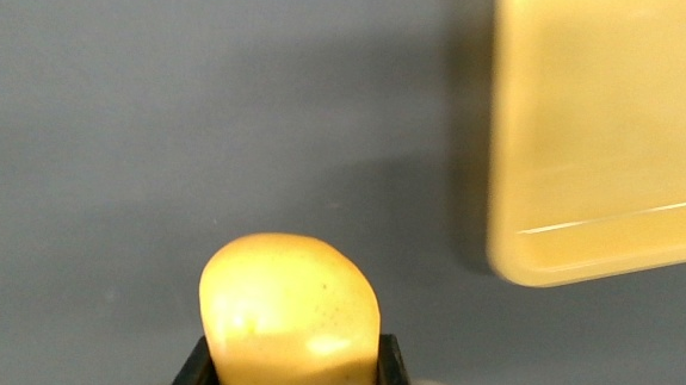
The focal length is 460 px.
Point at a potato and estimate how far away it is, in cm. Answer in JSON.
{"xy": [289, 309], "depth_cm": 13.5}
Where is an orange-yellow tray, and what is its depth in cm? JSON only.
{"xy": [599, 190], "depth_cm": 29.3}
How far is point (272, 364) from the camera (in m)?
0.134
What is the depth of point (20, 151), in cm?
25.2
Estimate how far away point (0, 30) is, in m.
0.224
